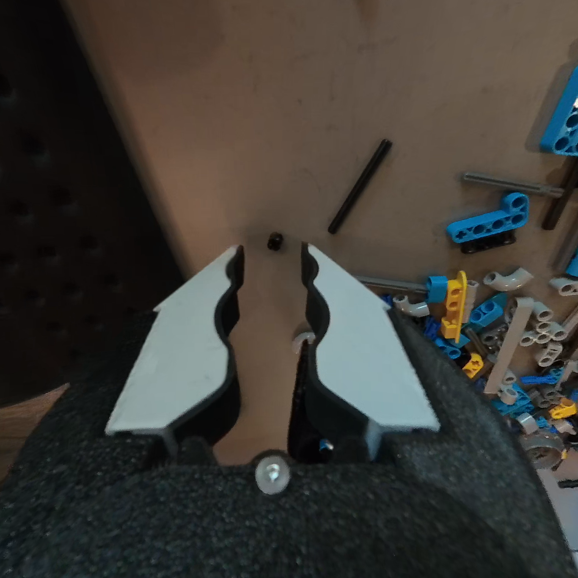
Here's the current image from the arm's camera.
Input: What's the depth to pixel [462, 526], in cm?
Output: It's about 4.8 centimetres away.
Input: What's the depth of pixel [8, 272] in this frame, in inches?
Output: 5.9 inches from the camera.
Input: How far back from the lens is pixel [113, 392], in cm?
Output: Looks like 6.9 centimetres.
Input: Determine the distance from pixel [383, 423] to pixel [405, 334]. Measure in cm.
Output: About 2.9 centimetres.
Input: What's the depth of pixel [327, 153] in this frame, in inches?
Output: About 5.4 inches from the camera.
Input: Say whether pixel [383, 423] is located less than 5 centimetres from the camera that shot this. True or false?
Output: false
